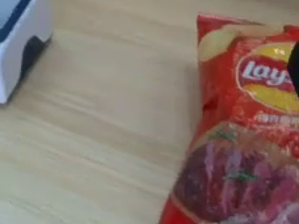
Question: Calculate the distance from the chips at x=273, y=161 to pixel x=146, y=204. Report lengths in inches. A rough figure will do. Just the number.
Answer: 4

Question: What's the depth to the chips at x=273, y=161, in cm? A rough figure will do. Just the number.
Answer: 27

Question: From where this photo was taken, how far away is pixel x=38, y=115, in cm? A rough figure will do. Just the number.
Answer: 38

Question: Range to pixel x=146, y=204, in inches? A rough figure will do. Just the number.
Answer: 13

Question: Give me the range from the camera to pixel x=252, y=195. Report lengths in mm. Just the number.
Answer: 269

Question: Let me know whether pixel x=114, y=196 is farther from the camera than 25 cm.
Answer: Yes

